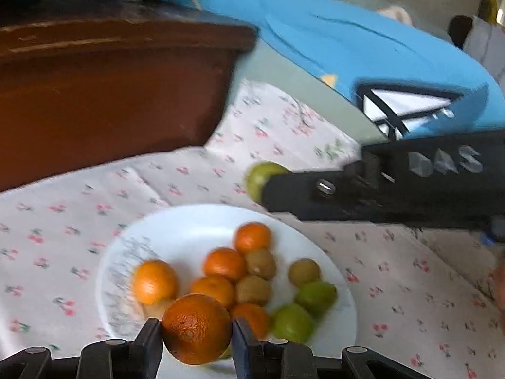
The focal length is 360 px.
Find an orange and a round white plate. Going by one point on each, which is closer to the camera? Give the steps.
Orange: pixel (197, 325), depth ≈ 13.4 cm
Round white plate: pixel (181, 235), depth ≈ 31.6 cm
Depths: 13.4 < 31.6
Closer to the camera: orange
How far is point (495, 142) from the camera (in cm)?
6.8
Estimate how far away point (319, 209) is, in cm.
14.2
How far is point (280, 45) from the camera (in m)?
0.363
